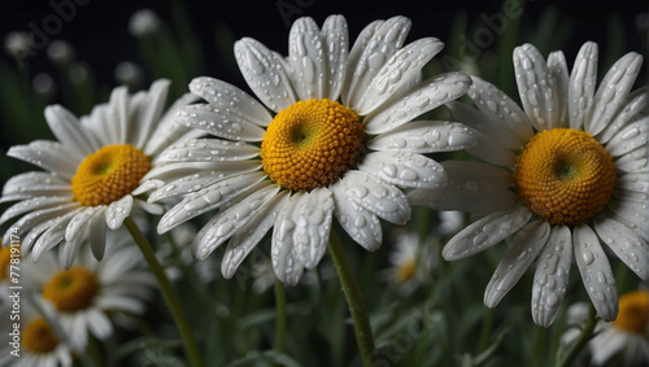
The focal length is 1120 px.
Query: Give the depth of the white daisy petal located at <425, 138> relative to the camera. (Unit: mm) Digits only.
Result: 166
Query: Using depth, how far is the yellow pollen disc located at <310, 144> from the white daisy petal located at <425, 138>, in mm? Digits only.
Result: 19
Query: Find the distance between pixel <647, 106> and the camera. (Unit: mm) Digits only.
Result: 178
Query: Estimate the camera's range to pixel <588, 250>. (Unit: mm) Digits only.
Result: 170
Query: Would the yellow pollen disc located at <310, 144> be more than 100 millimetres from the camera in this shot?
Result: Yes
